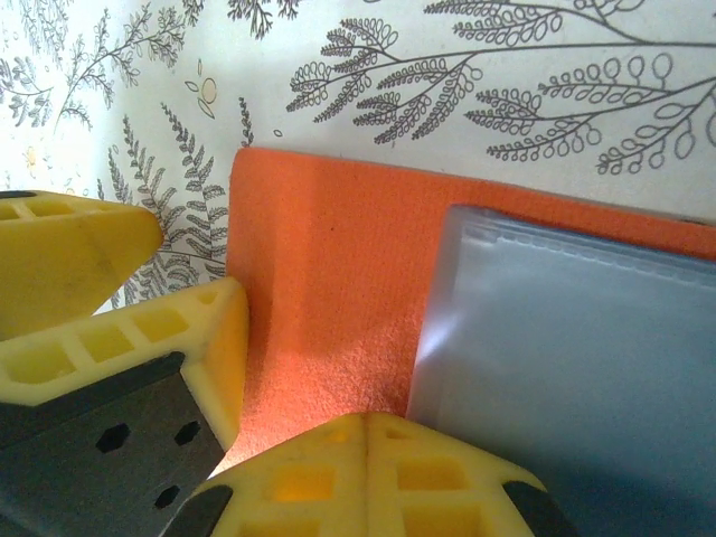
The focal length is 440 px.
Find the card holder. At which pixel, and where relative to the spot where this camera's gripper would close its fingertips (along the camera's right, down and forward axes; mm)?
(571, 347), offset (33, -23, -23)

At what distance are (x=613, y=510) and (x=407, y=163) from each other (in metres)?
0.07

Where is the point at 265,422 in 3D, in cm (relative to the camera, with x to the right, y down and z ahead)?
(-2.7, 4.3, 12.3)

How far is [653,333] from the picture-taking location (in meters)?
0.06

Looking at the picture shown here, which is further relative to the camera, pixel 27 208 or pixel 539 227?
pixel 27 208

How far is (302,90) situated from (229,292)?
5.3 centimetres

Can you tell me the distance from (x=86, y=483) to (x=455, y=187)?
0.281 ft

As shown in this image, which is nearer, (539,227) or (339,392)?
(539,227)

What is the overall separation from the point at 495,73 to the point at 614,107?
21 mm

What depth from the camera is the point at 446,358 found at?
0.08 meters

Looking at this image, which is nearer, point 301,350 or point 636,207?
point 636,207

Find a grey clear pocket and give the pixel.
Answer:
(582, 370)

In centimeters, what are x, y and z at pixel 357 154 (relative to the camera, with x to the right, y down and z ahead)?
(-0.1, -2.5, 9.7)

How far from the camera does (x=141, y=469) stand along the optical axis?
0.284 ft

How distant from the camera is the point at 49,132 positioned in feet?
0.71

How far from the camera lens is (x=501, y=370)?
0.08 meters

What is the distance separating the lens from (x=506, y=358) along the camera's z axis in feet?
0.25

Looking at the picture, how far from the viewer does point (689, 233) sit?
61 mm

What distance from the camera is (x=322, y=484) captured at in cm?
7.2
